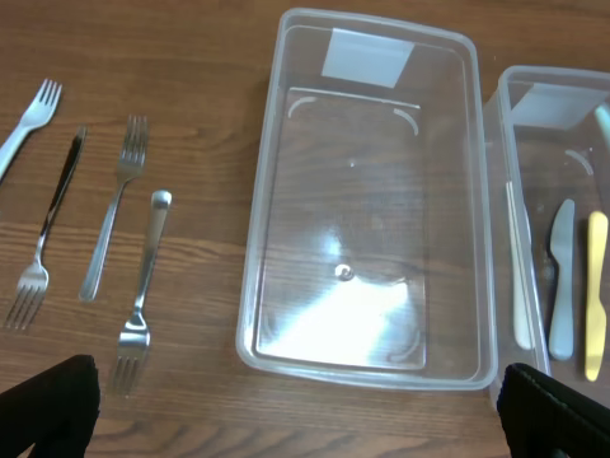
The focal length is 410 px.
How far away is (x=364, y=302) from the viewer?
39.2 cm

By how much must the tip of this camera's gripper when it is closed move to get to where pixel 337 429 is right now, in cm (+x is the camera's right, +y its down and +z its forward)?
(2.9, 13.7, 25.6)

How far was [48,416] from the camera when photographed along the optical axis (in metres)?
0.077

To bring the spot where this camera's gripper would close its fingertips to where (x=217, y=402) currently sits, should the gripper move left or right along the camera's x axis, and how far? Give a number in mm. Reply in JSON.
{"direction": "left", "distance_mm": 72}

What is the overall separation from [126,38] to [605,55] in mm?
604

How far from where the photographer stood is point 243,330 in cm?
27.4

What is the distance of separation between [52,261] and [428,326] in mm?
352

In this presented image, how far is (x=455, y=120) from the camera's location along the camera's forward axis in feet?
1.339

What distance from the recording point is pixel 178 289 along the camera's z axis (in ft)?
1.228

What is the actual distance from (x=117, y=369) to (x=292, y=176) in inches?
9.48

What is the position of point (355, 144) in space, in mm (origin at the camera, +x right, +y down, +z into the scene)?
(54, -92, 450)

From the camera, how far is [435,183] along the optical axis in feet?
1.460

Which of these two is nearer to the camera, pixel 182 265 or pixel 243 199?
pixel 182 265

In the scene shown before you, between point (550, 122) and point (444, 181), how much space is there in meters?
0.135

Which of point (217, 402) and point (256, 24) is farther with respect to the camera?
point (256, 24)

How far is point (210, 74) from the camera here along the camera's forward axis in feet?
1.505

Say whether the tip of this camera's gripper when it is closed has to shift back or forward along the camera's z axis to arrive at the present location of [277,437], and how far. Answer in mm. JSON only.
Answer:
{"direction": "forward", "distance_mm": 248}

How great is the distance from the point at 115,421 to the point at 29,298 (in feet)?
0.429

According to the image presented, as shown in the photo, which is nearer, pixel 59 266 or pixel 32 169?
pixel 59 266

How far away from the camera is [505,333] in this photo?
39.4 cm

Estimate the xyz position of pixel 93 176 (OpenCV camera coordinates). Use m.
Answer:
(-0.207, -0.052, 0.401)

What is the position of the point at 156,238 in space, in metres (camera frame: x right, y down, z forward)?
(-0.139, 0.009, 0.387)

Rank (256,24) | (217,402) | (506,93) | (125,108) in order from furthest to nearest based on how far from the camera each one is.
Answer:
(256,24), (125,108), (506,93), (217,402)

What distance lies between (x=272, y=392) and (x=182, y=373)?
79 mm

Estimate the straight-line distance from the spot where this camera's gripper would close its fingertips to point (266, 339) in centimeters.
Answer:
28.4

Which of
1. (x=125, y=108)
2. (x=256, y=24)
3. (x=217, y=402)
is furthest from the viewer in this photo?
(x=256, y=24)

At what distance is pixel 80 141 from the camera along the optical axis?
0.411m
